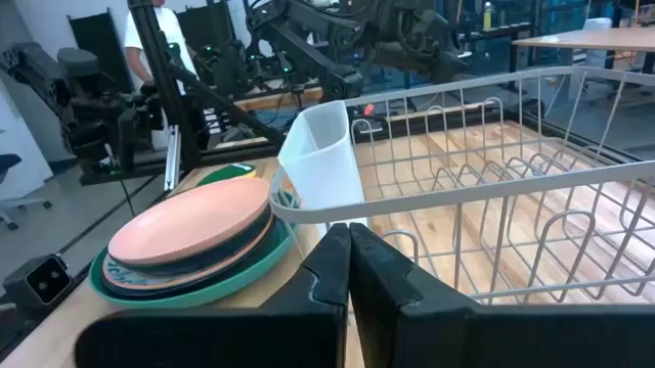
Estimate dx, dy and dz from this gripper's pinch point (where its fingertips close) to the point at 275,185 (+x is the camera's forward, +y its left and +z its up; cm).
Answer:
(13.7, 4.8, 1.5)

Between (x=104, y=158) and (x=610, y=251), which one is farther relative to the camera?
(x=104, y=158)

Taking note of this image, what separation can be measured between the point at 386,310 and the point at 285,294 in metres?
0.020

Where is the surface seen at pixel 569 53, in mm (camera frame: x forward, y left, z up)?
(3086, -2280, 1194)

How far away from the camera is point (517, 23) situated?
3.650 meters

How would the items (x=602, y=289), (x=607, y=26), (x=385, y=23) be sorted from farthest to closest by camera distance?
(x=607, y=26)
(x=385, y=23)
(x=602, y=289)

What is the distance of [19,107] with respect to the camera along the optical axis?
11.664 ft

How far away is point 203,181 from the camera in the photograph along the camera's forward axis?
0.631 meters

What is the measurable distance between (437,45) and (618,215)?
0.396 meters

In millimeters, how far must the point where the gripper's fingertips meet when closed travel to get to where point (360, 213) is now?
83

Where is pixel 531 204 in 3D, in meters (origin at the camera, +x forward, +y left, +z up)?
(0.410, -0.255, -0.030)

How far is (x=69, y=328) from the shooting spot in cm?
33.9

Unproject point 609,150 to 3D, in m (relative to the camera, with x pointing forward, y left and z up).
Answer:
(0.480, -0.413, 0.044)

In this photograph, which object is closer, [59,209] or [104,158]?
[104,158]

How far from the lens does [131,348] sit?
3.5 cm

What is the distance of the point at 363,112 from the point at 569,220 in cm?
46.9

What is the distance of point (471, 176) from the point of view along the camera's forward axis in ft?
1.675

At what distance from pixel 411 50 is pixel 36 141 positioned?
4566 mm

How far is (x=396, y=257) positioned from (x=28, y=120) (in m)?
4.886

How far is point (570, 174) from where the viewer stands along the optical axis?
17.7cm

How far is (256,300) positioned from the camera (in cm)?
33.3

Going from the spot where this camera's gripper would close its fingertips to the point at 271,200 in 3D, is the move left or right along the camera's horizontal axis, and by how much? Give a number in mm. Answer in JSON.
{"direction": "left", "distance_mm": 44}

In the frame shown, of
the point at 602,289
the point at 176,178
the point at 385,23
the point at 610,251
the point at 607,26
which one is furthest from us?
the point at 607,26

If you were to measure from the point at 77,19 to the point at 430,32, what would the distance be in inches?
169.60

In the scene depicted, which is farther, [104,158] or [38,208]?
[38,208]

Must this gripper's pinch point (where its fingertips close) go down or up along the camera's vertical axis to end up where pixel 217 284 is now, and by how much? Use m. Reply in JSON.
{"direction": "down", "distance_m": 0.081}

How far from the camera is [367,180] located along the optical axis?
1.816ft
